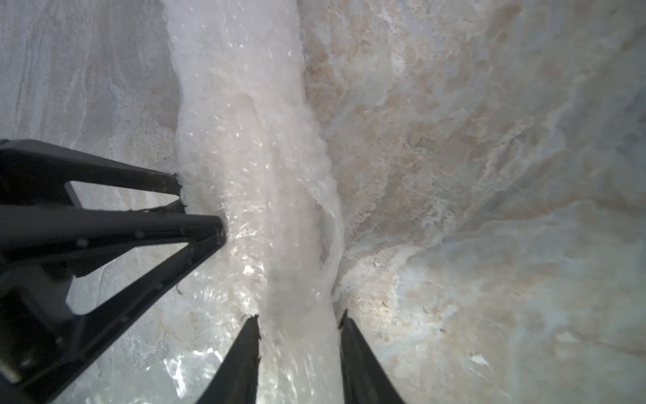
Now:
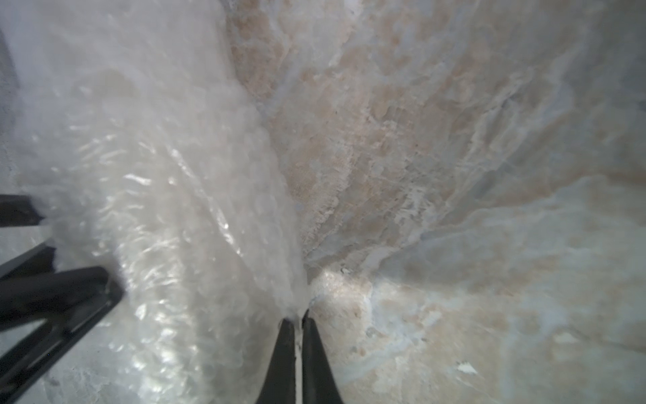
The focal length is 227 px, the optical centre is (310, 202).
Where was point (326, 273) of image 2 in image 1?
[360, 265]
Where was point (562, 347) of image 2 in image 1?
[563, 346]
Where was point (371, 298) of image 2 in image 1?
[397, 290]
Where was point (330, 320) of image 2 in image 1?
[361, 307]
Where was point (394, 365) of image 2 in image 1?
[414, 352]
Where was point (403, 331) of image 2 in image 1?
[424, 321]
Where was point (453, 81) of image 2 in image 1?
[472, 122]
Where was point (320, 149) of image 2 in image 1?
[364, 165]
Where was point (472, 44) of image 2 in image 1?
[487, 97]
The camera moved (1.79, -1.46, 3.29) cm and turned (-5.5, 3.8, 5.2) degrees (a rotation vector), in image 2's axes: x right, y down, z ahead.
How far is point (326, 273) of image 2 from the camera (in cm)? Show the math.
In image 1: (360, 265)
Lens distortion: small
With the camera's turn undone = (360, 265) rotated by (5.5, -3.8, -5.2) degrees = (348, 238)
Parallax in y = 238 - 273 = -35 px
Pixels from centre = 238 - 202 = 36 px
Depth = (focal length · move down - pixels from centre · move ahead) / parallax = (227 · (-1.46) - 36 · 3.29) / (-35) = (-331.42 - 118.44) / (-35) = -449.86 / (-35) = 12.9 cm
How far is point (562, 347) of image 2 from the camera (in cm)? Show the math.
In image 1: (563, 346)
Lens distortion: small, but non-square pixels can throw off triangulation
Estimated depth ≈ 10.3 cm
